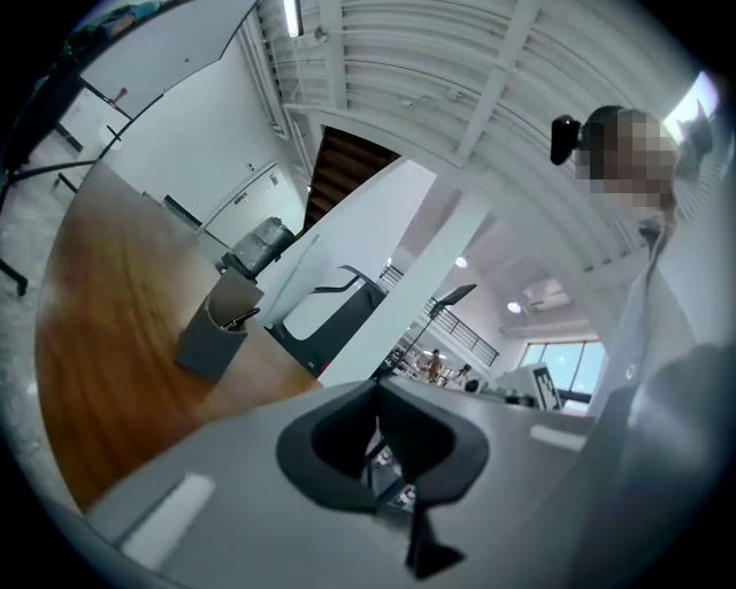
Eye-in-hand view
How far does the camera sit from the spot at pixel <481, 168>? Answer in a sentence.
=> It's roughly 1.31 meters from the lens.
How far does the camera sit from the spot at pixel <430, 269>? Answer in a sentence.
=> It's roughly 1.05 meters from the lens.
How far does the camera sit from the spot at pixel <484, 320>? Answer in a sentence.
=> It's roughly 7.33 meters from the lens.
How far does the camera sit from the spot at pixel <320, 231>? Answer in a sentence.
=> It's roughly 1.32 meters from the lens.
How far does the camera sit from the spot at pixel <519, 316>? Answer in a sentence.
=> It's roughly 6.31 meters from the lens.
